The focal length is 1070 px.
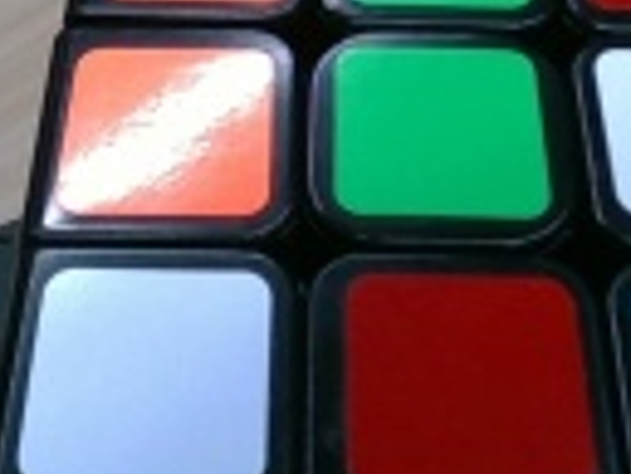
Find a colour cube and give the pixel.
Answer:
[457, 222]

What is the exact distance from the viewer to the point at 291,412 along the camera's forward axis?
6.5cm

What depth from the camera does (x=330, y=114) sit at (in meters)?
0.076

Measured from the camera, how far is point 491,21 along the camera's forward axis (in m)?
0.081

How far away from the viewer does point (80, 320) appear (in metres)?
0.068

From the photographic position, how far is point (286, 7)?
8.1cm

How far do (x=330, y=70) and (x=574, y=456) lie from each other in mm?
33

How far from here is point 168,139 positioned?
0.075 meters

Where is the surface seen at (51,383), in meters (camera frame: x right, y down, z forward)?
(-0.016, 0.009, 0.066)

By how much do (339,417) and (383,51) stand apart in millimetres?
29

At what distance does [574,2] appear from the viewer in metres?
0.082

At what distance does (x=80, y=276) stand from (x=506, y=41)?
1.42 inches

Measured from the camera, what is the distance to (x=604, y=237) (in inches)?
2.85

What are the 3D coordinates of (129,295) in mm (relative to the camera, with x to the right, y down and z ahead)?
(-12, 4, 69)

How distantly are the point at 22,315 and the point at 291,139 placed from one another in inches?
0.87
